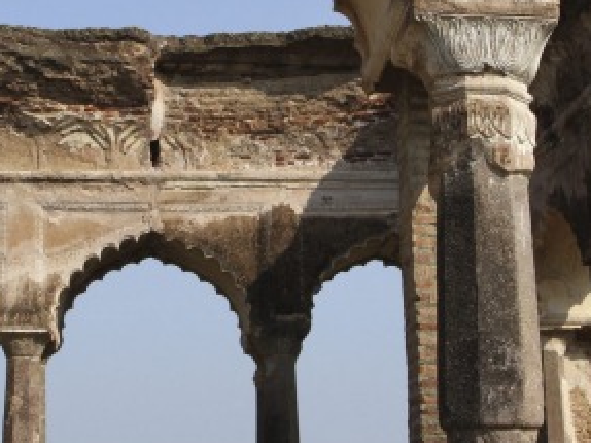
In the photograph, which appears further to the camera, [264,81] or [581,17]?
[264,81]

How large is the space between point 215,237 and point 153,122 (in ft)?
4.92

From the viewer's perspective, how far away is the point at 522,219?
6.85 metres

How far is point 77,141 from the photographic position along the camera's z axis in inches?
626

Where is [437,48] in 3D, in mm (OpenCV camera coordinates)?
(690, -841, 7006)

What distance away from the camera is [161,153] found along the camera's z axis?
16.0 meters

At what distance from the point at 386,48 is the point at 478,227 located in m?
1.39

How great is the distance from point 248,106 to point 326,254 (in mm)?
1894

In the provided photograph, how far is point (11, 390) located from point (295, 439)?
9.84 ft

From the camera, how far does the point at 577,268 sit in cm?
1532

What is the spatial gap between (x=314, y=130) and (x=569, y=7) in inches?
159

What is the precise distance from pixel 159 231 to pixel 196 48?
2051 millimetres

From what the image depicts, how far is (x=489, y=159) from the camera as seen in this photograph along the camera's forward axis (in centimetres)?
686

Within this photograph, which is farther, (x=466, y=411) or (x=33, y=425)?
(x=33, y=425)

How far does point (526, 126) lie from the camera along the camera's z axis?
7.00 m

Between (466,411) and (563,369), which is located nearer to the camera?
(466,411)

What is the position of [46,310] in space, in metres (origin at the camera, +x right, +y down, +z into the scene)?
(-2.65, 0.94, 15.15)

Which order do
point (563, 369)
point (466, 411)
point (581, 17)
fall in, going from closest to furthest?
point (466, 411), point (581, 17), point (563, 369)

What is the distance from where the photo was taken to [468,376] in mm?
6579

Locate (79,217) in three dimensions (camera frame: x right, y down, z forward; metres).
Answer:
(-2.37, -0.05, 15.66)

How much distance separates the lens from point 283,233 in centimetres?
1576

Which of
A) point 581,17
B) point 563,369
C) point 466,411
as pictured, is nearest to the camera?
point 466,411

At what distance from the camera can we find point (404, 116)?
864 centimetres
